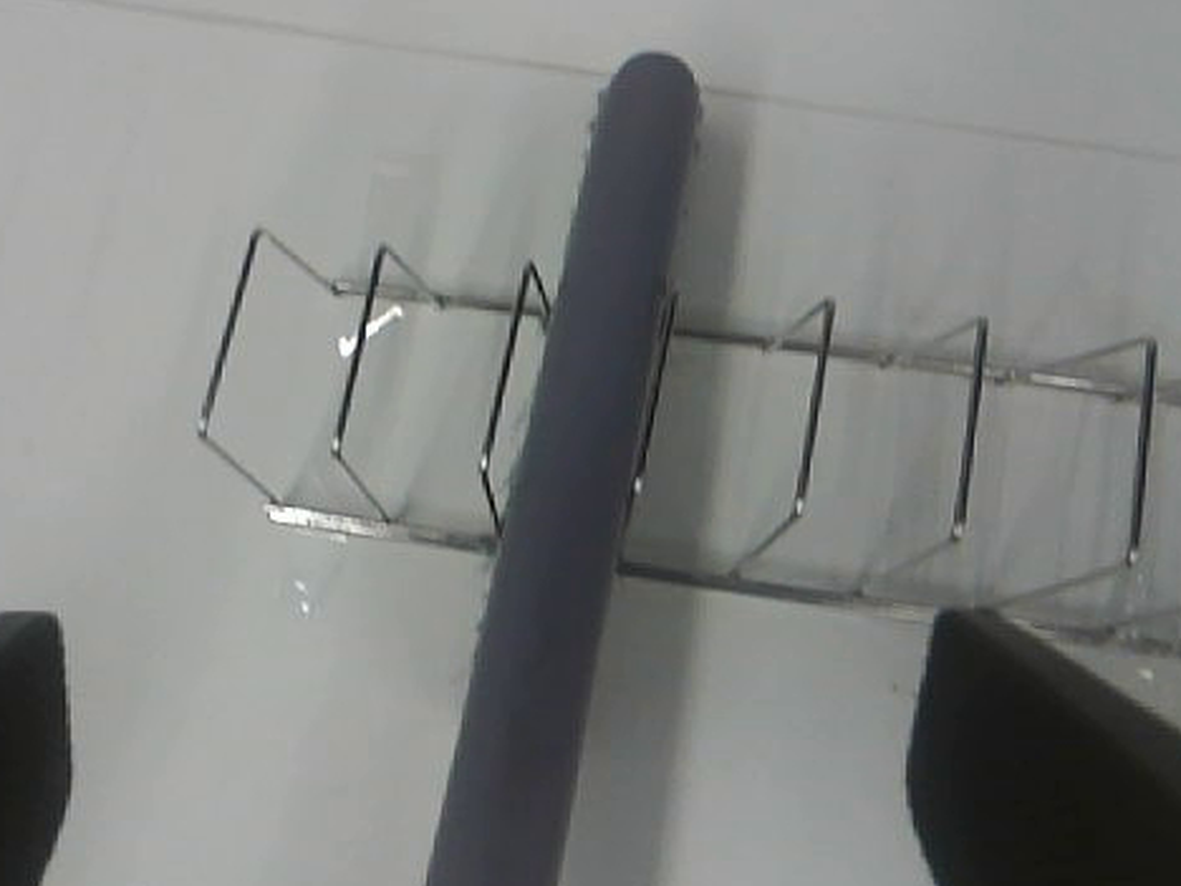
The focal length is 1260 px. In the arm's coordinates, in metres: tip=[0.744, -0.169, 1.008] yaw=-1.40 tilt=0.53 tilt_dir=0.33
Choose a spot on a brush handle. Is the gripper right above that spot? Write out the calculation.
Brush handle: at (569, 571)
Where the gripper would land: (541, 624)
Offset right in the picture ≈ 0.007 m
Offset up in the picture ≈ 0.013 m
Picture right, in the arm's axes = (cos(yaw), sin(yaw)) = (cos(-1.40), sin(-1.40)) = (0.170, -0.985)
Picture up, in the arm's axes = (-sin(yaw), cos(yaw)) = (0.985, 0.170)
Move = offset right × picture right + offset up × picture up = 0.007 × (0.170, -0.985) + 0.013 × (0.985, 0.170) = (0.014, -0.005) m
New position = tip + move = (0.744, -0.169) + (0.014, -0.005) = (0.758, -0.174) m
Length of the move = √(0.014² + (-0.005)²) = 0.015 m
Lined up (within 0.02 m)? 0.015 < 0.02, so yes
